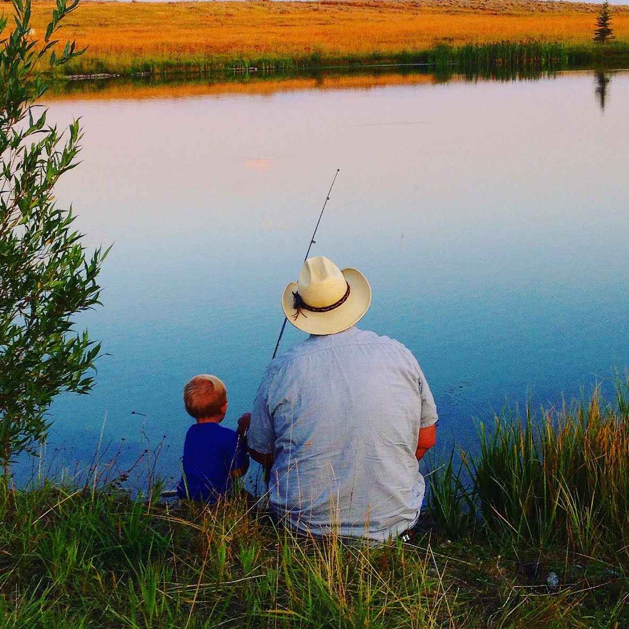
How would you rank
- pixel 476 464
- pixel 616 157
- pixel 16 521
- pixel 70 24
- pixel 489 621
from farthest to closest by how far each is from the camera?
pixel 70 24, pixel 616 157, pixel 476 464, pixel 16 521, pixel 489 621

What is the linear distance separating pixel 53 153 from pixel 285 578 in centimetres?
203

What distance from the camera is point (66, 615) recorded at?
2.58 meters

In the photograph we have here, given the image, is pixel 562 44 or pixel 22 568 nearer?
pixel 22 568

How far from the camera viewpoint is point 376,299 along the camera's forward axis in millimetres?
7284

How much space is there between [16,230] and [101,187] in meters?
3.83

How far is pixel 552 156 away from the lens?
1352 cm

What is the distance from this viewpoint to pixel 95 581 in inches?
113

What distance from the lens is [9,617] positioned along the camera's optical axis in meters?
2.54

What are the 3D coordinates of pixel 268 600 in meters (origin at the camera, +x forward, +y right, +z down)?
(2.72, -0.14, 0.85)

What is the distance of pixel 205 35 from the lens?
40749 millimetres

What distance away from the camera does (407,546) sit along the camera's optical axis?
3093mm

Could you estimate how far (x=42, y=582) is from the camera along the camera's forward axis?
2899 mm

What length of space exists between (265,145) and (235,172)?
240 centimetres

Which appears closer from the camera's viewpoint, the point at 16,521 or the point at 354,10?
the point at 16,521

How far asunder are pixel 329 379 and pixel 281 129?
48.0 ft

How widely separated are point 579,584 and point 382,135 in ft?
44.7

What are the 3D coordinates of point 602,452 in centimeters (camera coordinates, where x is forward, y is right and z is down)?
(358, 114, 55)

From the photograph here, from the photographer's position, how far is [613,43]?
32561 mm

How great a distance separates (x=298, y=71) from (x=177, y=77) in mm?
4139

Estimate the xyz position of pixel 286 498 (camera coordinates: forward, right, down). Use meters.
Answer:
(3.05, -0.09, 0.62)

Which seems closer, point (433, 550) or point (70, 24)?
point (433, 550)

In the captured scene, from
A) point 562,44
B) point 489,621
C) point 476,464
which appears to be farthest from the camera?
point 562,44
